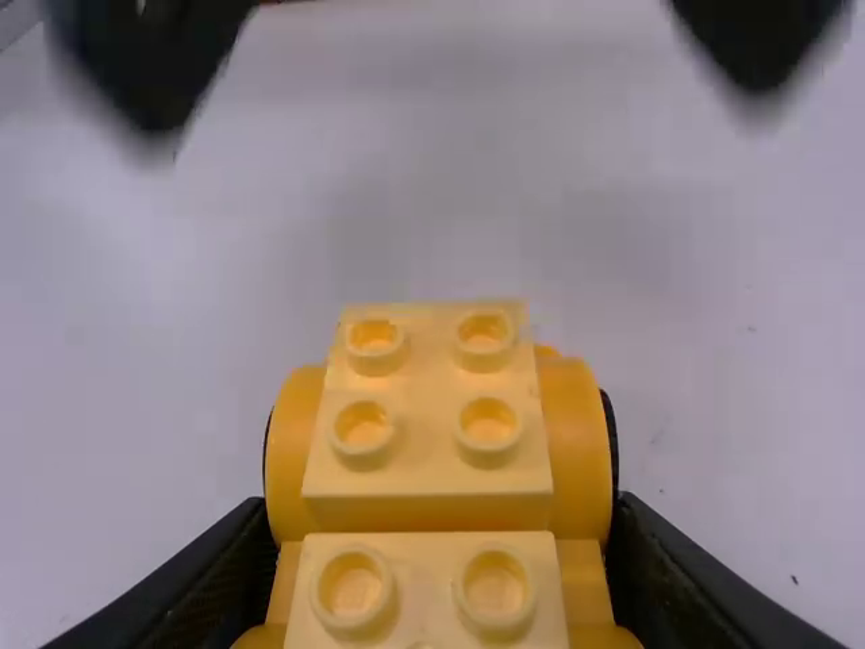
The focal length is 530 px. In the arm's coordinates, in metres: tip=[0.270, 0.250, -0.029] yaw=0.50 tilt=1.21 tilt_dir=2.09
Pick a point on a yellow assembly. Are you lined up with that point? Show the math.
Yellow assembly: pixel (430, 467)
Going straight down, the gripper lands at: (438, 525)
Error right in the image ~ 0.001 m
Error up in the image ~ -0.003 m
Image right, in the arm's axes = (cos(yaw), sin(yaw)) = (cos(0.50), sin(0.50)) = (0.878, 0.479)
Image up, in the arm's axes = (-sin(yaw), cos(yaw)) = (-0.479, 0.878)
Move = error right * image right + error up * image up = 0.001 * (0.878, 0.479) + (-0.003) * (-0.479, 0.878) = (0.002, -0.002) m
Target = tip + move = (0.270, 0.250) + (0.002, -0.002) = (0.272, 0.248) m
Length of the move = sqrt(0.002**2 + (-0.002)**2) = 0.003 m
Lined up (within 0.02 m)? 0.003 < 0.02, so yes
